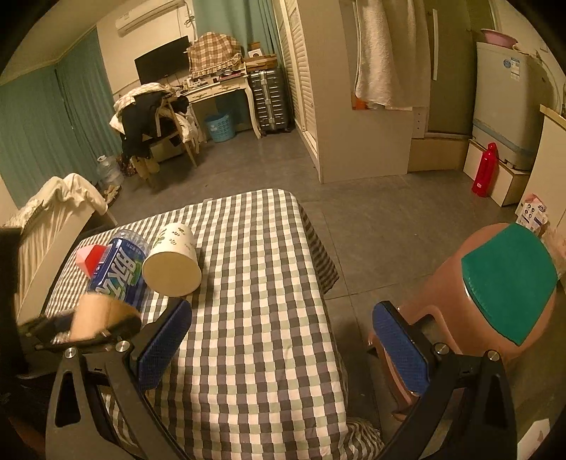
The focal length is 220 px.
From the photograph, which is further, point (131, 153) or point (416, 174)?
point (131, 153)

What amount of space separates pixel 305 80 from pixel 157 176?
1.702m

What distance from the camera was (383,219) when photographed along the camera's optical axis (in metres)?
1.023

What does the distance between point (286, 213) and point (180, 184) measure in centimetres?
166.0

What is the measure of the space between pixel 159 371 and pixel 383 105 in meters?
1.319

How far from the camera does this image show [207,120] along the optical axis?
2148 mm

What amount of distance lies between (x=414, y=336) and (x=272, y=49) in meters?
2.702

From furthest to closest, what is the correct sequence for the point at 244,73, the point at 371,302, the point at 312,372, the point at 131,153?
the point at 244,73
the point at 131,153
the point at 371,302
the point at 312,372

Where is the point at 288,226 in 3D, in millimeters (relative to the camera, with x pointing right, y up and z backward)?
(9, 15, -307)

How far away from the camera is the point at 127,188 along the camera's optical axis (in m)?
1.979

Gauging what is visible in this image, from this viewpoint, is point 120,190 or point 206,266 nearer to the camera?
point 206,266

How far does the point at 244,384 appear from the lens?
16.6cm

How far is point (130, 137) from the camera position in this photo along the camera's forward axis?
1205 mm

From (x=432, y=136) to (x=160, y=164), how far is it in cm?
269.1

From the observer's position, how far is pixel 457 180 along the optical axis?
45.72 inches

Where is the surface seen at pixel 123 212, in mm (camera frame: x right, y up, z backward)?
(-1438, 227, -1577)

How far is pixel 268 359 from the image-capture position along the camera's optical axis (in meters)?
0.181

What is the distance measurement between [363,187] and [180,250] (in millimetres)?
1219

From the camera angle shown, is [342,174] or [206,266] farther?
[342,174]

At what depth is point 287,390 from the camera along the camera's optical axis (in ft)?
0.516

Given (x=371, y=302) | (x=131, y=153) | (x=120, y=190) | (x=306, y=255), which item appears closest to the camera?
(x=306, y=255)

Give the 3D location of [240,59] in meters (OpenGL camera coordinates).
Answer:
(-0.458, 1.908, -1.735)

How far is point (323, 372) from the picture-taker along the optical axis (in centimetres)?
16.5
